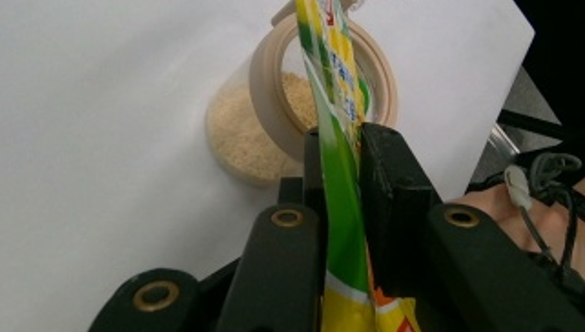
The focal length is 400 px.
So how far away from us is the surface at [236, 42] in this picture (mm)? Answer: 275 millimetres
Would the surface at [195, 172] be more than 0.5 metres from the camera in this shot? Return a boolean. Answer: false
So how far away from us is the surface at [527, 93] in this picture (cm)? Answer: 148.6 centimetres
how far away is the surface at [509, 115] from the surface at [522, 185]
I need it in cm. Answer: 138.0 centimetres
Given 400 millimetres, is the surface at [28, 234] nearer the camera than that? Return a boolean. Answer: true
